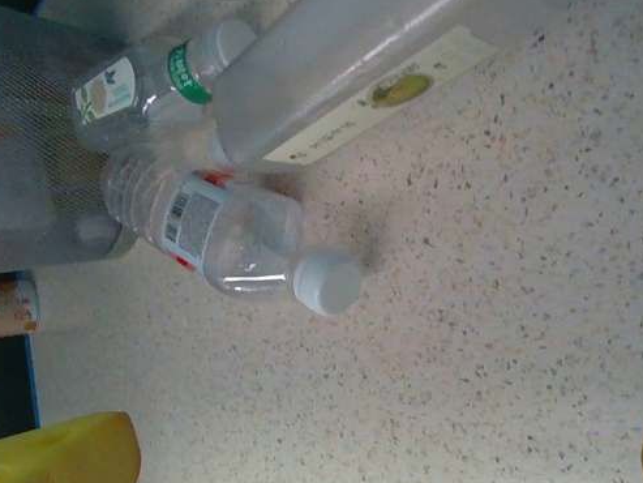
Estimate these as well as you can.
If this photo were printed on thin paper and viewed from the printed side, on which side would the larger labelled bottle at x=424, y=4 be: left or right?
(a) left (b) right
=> (b)
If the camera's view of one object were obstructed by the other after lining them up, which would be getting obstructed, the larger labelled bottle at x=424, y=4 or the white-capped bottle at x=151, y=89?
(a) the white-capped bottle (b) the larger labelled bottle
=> (a)
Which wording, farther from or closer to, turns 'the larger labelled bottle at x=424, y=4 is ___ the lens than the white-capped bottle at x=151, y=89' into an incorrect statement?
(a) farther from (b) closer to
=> (a)
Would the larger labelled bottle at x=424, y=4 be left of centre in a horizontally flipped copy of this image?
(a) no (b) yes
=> (b)
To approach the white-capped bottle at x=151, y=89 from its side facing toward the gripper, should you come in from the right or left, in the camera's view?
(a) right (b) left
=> (a)
